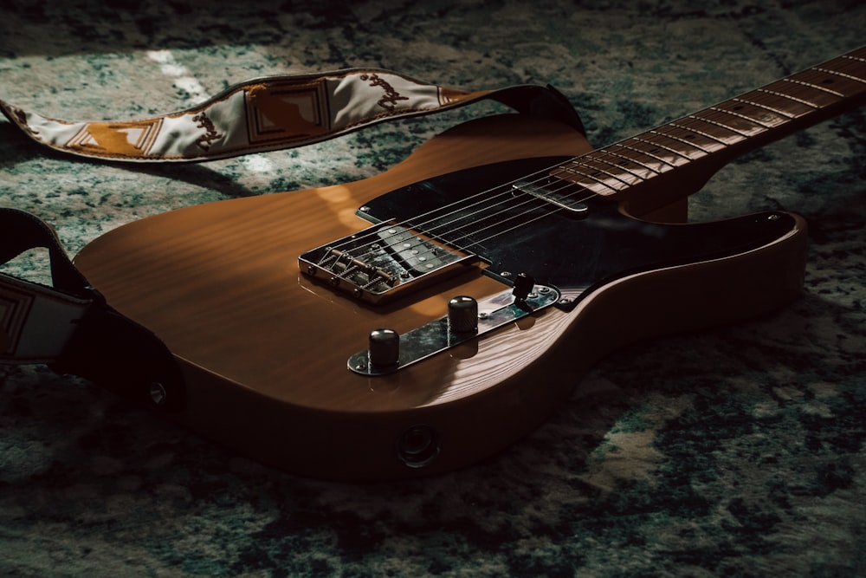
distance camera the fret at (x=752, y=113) ~95.6 centimetres
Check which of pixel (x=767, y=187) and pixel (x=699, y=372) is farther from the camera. Pixel (x=767, y=187)
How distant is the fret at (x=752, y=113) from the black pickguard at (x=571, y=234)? ~18.2 centimetres
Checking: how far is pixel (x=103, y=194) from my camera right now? ~103.5 centimetres
